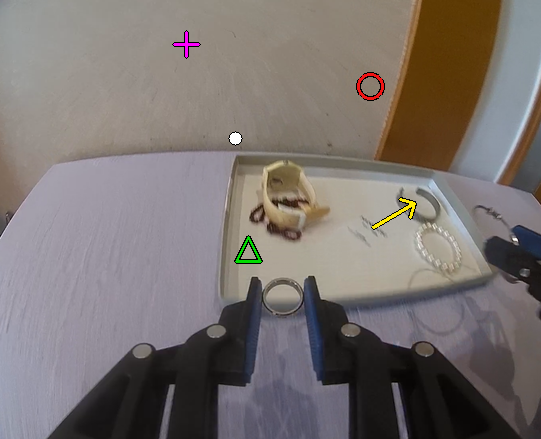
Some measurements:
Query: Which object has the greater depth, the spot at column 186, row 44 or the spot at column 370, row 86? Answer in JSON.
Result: {"result": "spot at column 370, row 86"}
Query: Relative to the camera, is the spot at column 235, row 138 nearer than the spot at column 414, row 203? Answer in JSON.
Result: {"result": false}
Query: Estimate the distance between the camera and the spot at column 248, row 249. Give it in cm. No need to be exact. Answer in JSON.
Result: {"result_cm": 23}
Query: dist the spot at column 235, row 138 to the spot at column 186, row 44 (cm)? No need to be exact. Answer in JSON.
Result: {"result_cm": 16}
